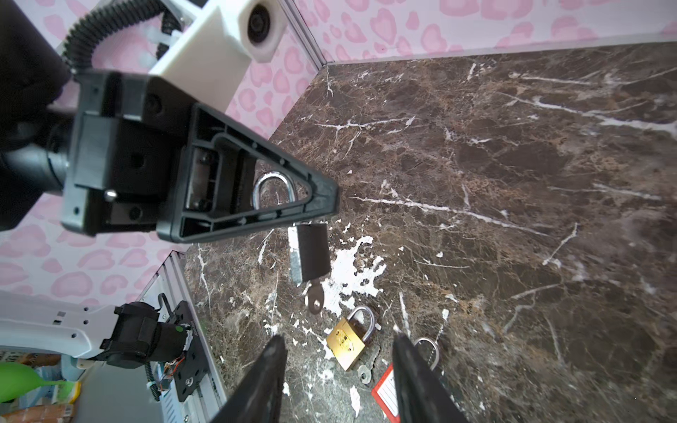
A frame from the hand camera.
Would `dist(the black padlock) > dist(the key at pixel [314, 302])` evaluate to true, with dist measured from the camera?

No.

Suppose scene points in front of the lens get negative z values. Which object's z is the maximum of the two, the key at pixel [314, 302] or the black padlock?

The black padlock.

